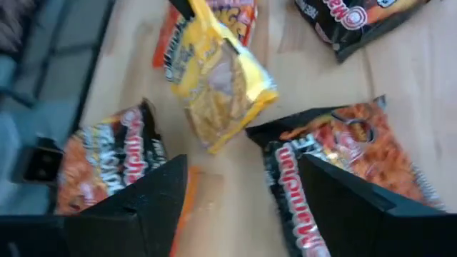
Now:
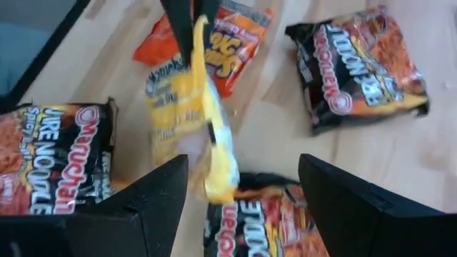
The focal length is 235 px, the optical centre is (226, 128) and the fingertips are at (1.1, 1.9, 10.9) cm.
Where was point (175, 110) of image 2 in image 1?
[195, 60]
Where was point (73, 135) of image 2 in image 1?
[123, 134]
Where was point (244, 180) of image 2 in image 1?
[287, 123]
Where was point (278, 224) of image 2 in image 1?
[336, 146]
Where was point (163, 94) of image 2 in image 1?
[181, 61]
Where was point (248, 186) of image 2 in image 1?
[294, 127]
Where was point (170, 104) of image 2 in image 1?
[189, 60]
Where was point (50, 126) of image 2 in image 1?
[103, 135]
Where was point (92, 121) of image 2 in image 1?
[135, 118]
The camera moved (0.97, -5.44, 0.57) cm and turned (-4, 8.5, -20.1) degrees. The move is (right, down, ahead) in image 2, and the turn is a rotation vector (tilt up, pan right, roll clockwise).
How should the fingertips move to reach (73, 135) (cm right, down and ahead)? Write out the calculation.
Same point in image 1: (123, 134)
Lens distortion: small
Without the rotation = (123, 134) rotated by (4, -8.5, 20.1) degrees = (86, 72)
Disparity in y = 72 - 135 = -63 px
Pixels from centre = 72 - 128 = -56 px
Depth = (focal length * move down - pixels from centre * move ahead) / disparity = (235 * (-5.44) - (-56) * 0.57) / (-63) = (-1278.4 - (-31.92)) / (-63) = -1246.48 / (-63) = 19.8 cm
Right of the camera ≈ -13.1 cm
Down from the camera ≈ 0.5 cm
Offset = (right, down, depth) - fingertips = (-13.1, 0.5, 19.8) - (1.1, 1.9, 10.9) = (-14.2, -1.4, 8.9) cm
Between the fingers? no
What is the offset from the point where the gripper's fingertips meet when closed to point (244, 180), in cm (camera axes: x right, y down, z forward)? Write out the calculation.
Same point in image 1: (287, 123)
Lens distortion: small
Without the rotation = (287, 123) rotated by (4, -8.5, 20.1) degrees = (253, 122)
Disparity in y = 122 - 180 = -58 px
Pixels from centre = 122 - 128 = -6 px
Depth = (focal length * move down - pixels from centre * move ahead) / disparity = (235 * (-5.44) - (-6) * 0.57) / (-58) = (-1278.4 - (-3.42)) / (-58) = -1274.98 / (-58) = 22.0 cm
Right of the camera = (x - centre x) * depth / focal length = (244 - 226) * 22.0 / 235 = 1.7 cm
Down from the camera = (y - centre y) * depth / focal length = (180 - 128) * 22.0 / 235 = 4.9 cm
Offset = (right, down, depth) - fingertips = (1.7, 4.9, 22.0) - (1.1, 1.9, 10.9) = (0.6, 3.0, 11.1) cm
Between the fingers? no
